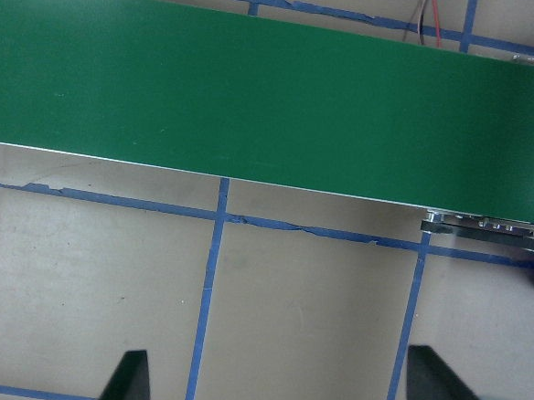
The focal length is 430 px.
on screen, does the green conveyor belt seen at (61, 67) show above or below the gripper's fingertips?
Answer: Above
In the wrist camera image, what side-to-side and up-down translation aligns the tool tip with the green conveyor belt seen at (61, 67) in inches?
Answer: left 7.0 and up 6.2
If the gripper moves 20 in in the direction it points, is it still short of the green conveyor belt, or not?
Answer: Nope
